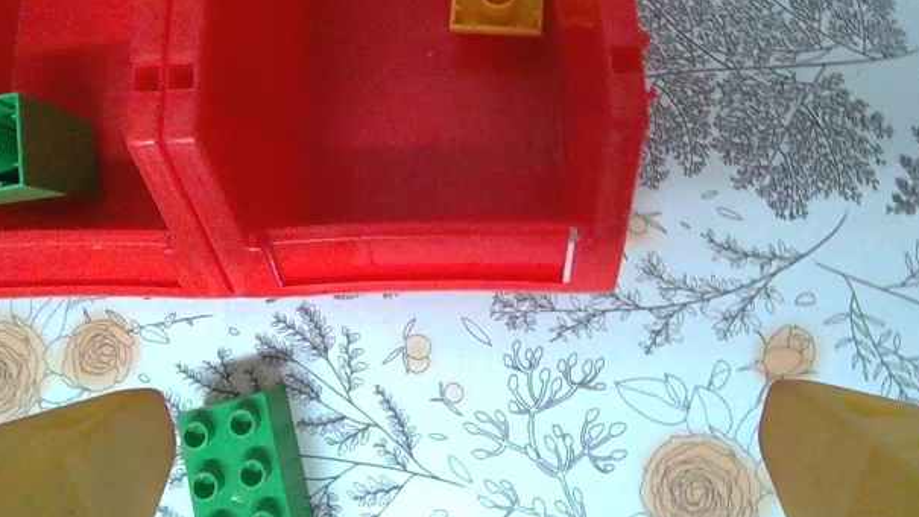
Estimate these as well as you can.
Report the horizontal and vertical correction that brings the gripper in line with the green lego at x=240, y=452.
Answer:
left by 72 mm; down by 87 mm
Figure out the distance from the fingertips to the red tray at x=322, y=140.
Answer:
roughly 151 mm
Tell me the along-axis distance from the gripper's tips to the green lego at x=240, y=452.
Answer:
roughly 69 mm
